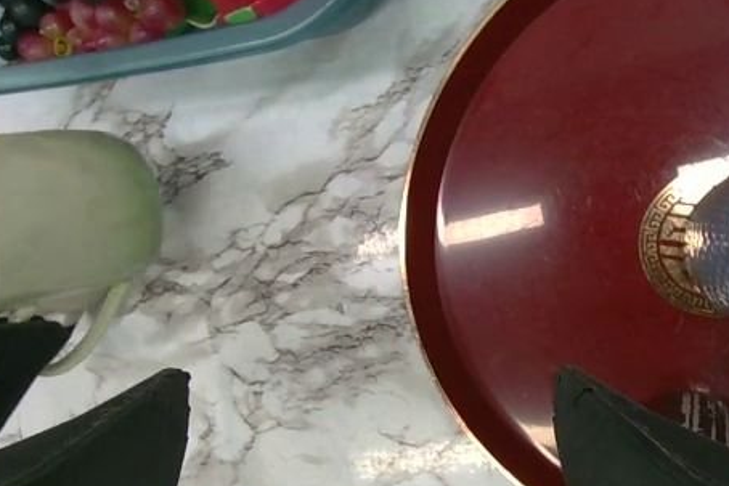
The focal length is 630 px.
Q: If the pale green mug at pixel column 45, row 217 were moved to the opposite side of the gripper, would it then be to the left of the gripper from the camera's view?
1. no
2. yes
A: 1
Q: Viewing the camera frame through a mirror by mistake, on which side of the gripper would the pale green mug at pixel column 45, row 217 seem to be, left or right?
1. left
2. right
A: 2
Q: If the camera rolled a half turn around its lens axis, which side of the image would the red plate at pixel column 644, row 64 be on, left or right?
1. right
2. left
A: 2
